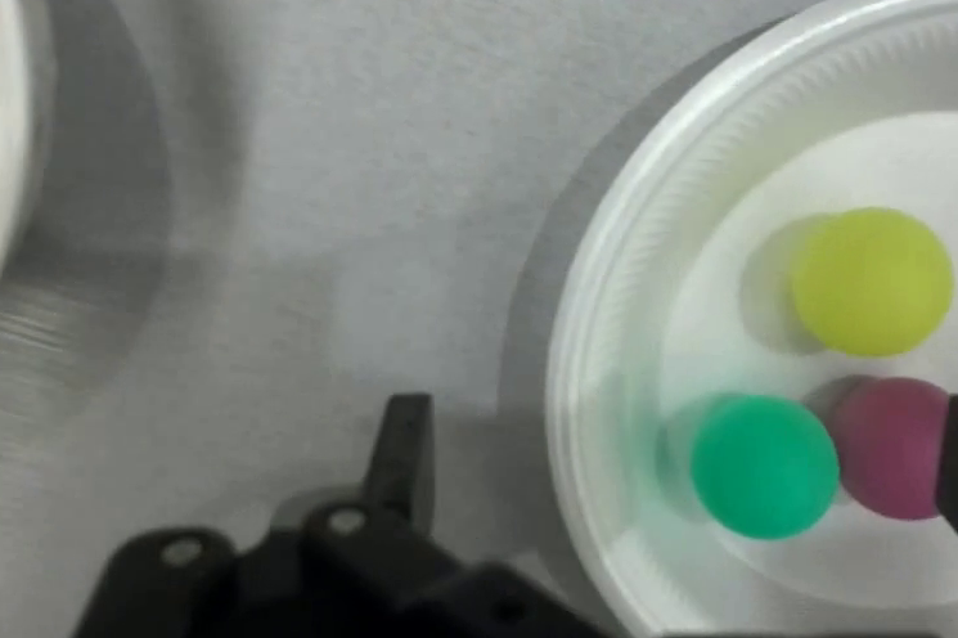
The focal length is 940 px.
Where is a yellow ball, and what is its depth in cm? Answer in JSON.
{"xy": [871, 261], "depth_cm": 24.0}
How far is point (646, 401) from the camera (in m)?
0.28
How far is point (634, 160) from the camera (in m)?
0.24
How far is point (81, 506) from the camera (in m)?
0.28
